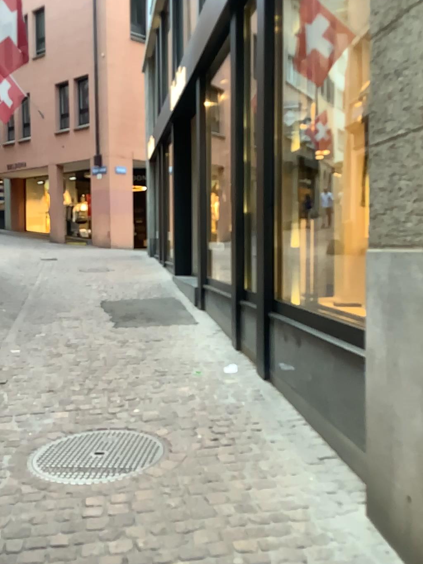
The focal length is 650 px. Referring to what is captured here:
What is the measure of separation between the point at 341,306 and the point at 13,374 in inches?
98.8

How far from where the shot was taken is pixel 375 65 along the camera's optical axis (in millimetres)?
2444

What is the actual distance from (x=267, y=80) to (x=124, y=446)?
281 centimetres

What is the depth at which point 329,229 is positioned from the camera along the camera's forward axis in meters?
4.97

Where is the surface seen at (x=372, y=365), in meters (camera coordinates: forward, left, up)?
(2.60, -0.64, -0.33)

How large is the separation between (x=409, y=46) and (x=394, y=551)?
1.81 meters

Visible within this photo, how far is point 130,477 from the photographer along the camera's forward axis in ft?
10.3

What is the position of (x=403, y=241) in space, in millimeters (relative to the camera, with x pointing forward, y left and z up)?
(2322, -679, 143)

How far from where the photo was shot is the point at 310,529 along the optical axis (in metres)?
2.62

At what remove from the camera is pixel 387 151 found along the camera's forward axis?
241cm

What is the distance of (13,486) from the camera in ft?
10.1

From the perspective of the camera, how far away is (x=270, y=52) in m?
4.73

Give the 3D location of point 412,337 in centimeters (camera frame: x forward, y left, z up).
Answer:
(227, -69, -19)

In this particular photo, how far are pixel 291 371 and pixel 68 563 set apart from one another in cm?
210

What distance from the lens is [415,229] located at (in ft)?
7.33

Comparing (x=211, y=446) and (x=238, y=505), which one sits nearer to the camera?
(x=238, y=505)

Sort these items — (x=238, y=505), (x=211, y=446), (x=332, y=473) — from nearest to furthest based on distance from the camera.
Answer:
(x=238, y=505) < (x=332, y=473) < (x=211, y=446)

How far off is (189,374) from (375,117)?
2.94m

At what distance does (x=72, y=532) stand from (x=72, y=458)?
775 mm

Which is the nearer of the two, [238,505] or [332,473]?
[238,505]

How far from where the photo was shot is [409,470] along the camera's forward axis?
2.32 metres

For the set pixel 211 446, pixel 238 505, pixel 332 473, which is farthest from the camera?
pixel 211 446
